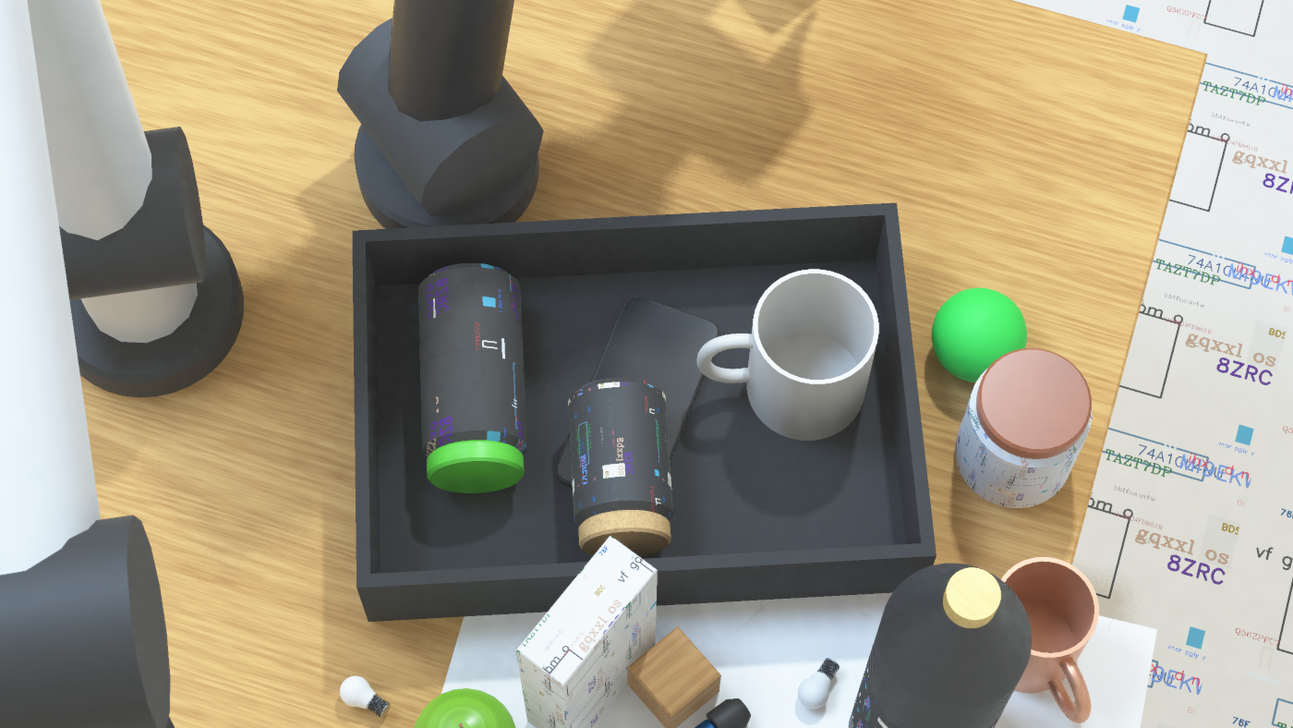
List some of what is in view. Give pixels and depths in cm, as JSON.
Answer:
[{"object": "bulb", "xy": [363, 696], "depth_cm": 160.2}, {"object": "mug", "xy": [1056, 629], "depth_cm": 163.3}]

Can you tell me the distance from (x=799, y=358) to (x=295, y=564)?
0.381m

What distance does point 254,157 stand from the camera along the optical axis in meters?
1.781

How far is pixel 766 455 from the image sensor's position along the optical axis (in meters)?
1.683

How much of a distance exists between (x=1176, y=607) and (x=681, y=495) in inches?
34.81

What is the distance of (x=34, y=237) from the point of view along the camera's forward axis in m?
1.122

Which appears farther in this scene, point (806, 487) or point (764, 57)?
point (764, 57)

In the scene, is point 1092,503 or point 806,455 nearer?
point 806,455

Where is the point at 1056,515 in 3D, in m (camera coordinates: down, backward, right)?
(0.105, -1.673, 0.285)

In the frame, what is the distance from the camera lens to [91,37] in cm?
140.0

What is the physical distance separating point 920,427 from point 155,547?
0.531m

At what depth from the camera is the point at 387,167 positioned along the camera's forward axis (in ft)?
5.704

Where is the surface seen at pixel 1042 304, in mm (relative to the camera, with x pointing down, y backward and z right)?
(-43, -1736, 286)

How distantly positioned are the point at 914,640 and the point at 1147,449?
1145 mm

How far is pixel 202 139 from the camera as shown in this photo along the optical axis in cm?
178.6

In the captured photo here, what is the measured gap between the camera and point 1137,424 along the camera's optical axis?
2461 millimetres

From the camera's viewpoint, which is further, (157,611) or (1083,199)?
(1083,199)

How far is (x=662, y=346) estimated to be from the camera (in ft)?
5.599
